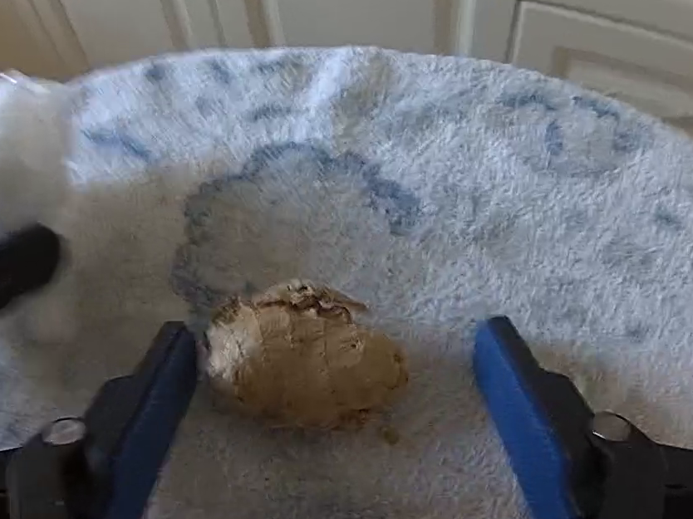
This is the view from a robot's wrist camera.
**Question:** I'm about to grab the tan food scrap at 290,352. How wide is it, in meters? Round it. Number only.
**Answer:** 0.04

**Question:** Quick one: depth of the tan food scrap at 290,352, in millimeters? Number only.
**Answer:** 102

